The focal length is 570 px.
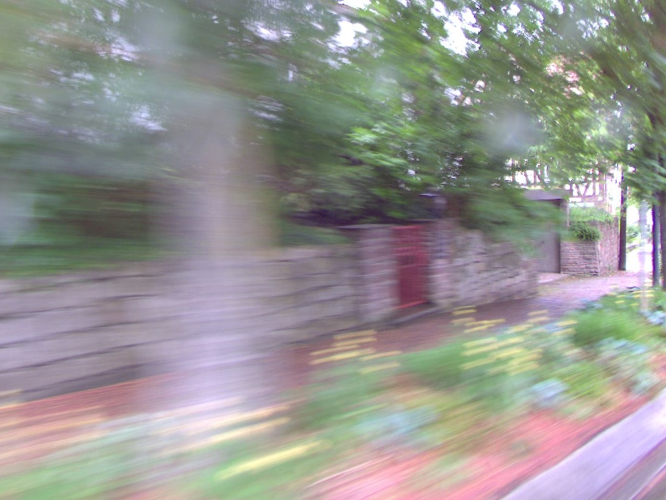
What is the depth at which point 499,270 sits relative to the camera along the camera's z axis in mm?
12317

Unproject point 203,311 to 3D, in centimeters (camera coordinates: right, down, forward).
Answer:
(-143, 65, 622)

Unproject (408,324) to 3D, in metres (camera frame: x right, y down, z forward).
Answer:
(1.19, 1.12, 9.20)

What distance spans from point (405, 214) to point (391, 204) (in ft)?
1.11

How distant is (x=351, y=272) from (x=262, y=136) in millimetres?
2662

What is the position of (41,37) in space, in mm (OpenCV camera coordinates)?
(-1123, -789, 2081)

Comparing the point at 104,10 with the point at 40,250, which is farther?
the point at 40,250

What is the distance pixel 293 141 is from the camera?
7138mm

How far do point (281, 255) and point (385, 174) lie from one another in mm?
4329

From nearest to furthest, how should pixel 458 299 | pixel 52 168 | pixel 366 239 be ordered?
pixel 52 168
pixel 366 239
pixel 458 299

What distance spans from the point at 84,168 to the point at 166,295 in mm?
4288

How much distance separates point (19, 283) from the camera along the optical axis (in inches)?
184

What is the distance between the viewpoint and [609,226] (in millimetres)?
21455

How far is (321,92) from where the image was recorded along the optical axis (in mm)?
2537

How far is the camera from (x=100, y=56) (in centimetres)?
174

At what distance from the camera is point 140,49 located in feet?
5.09

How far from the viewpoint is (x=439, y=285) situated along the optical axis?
33.2 feet

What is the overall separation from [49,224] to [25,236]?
31 cm

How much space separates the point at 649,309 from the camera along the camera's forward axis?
28.1 ft

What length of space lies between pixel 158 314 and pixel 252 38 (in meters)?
4.54

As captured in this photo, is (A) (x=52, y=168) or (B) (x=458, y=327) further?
(B) (x=458, y=327)

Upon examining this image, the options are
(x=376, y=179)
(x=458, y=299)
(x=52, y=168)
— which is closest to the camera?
(x=52, y=168)
